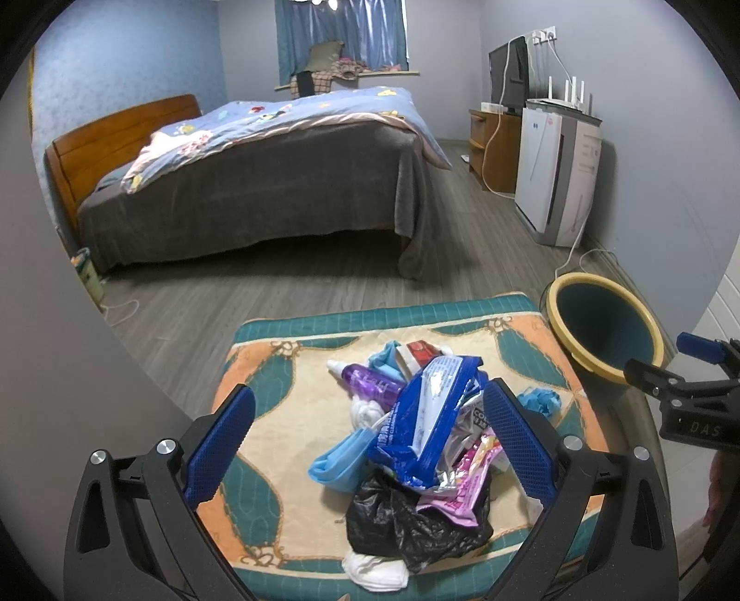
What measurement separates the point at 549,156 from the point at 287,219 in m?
1.018

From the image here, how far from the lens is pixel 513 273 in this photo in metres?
0.908

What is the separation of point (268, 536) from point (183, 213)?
1131mm

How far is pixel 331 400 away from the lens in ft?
1.163

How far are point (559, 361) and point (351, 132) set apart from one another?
0.772m

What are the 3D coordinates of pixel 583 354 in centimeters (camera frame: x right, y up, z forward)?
(30.3, -7.0, 31.9)

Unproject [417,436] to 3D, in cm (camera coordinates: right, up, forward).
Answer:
(4.3, -12.2, 24.3)

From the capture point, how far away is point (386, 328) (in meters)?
0.430

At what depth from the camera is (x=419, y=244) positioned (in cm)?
87.5

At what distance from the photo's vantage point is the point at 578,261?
3.105 feet

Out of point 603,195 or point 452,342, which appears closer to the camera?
point 452,342

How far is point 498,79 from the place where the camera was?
131.4cm

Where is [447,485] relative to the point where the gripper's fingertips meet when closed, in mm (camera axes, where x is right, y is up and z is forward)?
(69, -126, 82)

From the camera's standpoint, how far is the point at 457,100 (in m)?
2.429

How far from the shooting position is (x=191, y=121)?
1616 millimetres

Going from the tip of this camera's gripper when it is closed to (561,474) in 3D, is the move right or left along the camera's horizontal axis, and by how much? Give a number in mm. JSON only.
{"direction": "right", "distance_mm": 52}

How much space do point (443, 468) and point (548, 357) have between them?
0.243 m

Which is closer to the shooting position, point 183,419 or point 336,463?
point 336,463

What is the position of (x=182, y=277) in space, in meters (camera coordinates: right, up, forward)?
(-0.821, 0.124, 1.049)

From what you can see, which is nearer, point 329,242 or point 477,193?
point 329,242

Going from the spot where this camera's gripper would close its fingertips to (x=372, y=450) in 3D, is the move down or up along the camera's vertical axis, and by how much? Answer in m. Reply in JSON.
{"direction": "down", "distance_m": 0.102}

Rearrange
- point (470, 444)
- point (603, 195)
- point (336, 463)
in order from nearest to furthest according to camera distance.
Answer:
point (336, 463)
point (470, 444)
point (603, 195)

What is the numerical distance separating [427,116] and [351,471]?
3.366 meters

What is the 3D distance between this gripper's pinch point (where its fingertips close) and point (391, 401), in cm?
19.3

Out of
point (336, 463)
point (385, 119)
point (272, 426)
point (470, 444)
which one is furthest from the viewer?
point (385, 119)

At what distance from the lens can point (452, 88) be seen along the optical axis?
7.717 feet

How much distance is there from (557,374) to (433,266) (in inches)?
26.60
